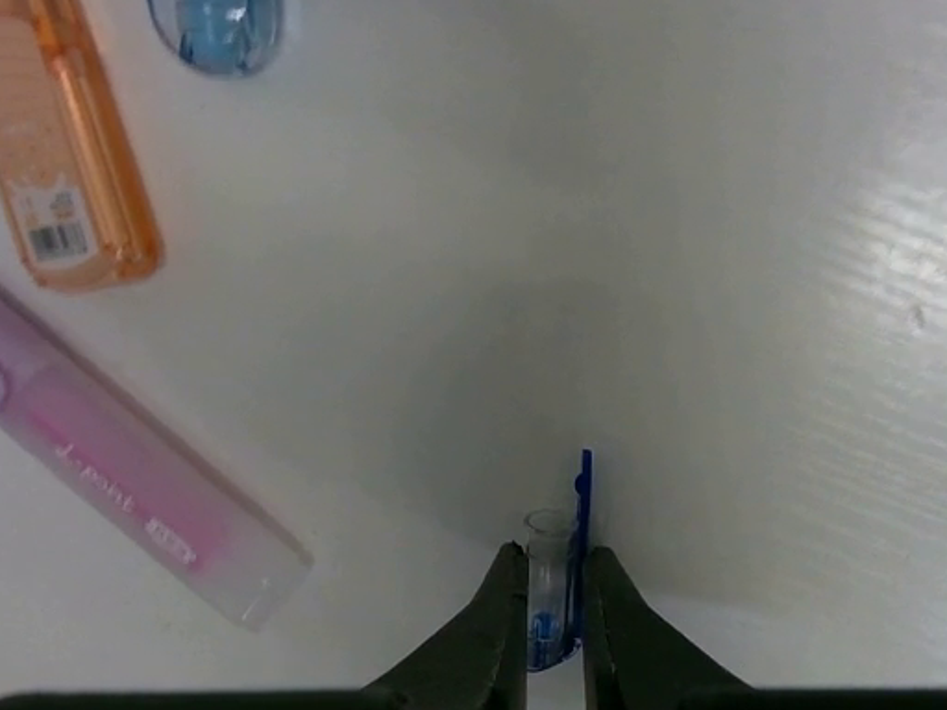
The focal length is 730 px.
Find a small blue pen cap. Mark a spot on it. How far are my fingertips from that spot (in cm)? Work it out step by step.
Where the fingertips would meet: pixel (558, 558), depth ≈ 14.9 cm
Small blue pen cap: pixel (222, 37), depth ≈ 12.3 cm
Forward = object depth - fingertip depth = 12.3 - 14.9 = -2.6 cm
Right of the fingertips ≈ -5.7 cm
Down from the fingertips ≈ -9.2 cm
Straight-line distance = √(forward² + right² + down²) = √((-2.6)² + (-5.7)² + (-9.2)²) = 11.1 cm
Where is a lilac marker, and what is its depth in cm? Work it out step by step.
Pixel: (74, 424)
Edges: (76, 491), (141, 415)
Size in pixels = √((141 - 76)² + (491 - 415)²) = 100 px
Real size ≈ 2.2 cm
Distance = focal length × real size / size in pixels = 730 × 2.2 / 100 = 16.1 cm
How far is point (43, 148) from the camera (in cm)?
13.4
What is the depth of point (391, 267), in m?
0.138
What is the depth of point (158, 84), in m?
0.137
